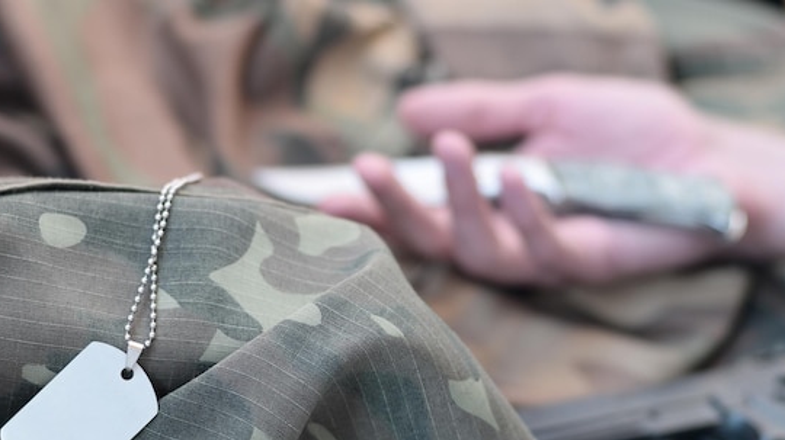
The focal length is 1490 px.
the ball chain necklace at [90, 397] / the silver chain at [153, 269] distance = 4.4 cm
the silver chain camera range = 44.6 cm
